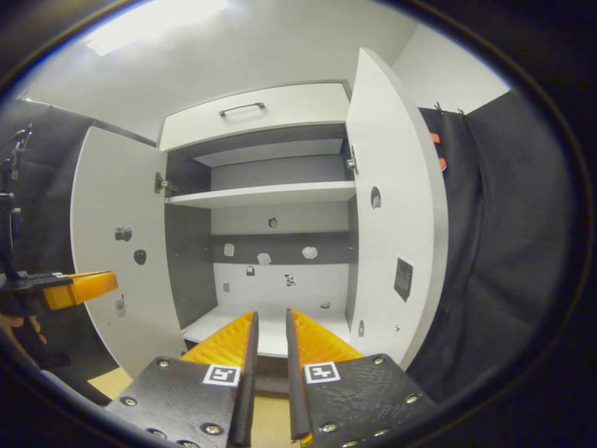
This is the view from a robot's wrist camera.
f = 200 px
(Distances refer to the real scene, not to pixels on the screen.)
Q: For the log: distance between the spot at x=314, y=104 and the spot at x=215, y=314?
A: 69.6 centimetres
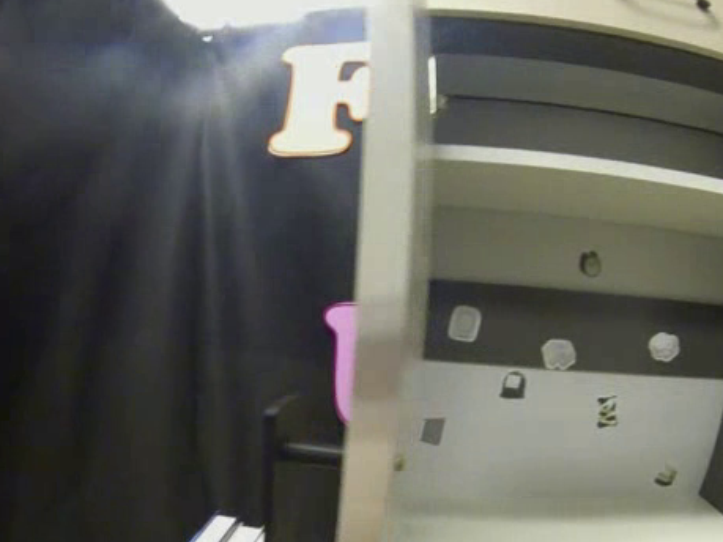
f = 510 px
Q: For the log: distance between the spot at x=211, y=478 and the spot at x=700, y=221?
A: 102.1 centimetres
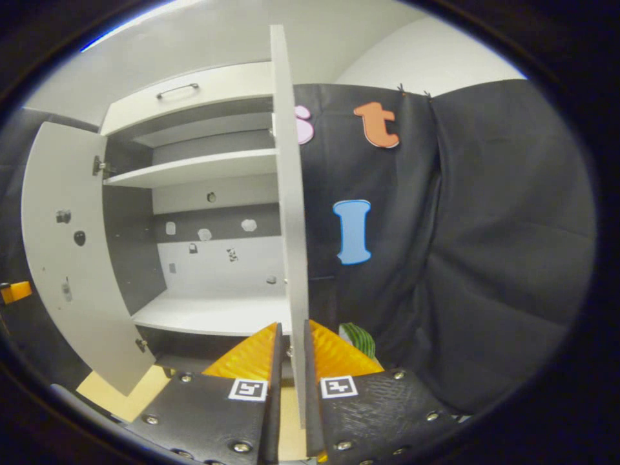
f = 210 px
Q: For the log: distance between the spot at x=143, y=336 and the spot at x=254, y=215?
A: 50.4 centimetres
